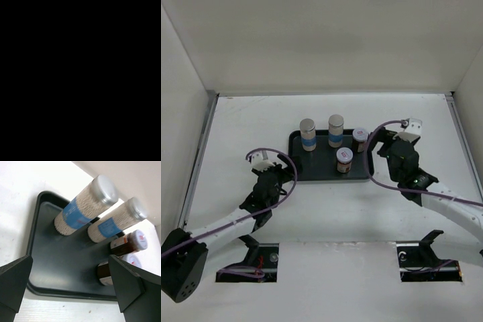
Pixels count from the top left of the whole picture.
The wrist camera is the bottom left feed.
The scene depth at the spot at pixel 52,236 is 302 millimeters.
The distance from the spot at pixel 141,194 to the black tray at 41,258 is 596 millimeters.
Between the black tray at 41,258 and the spot at pixel 110,286, the one more in the foreground is the black tray at 41,258.
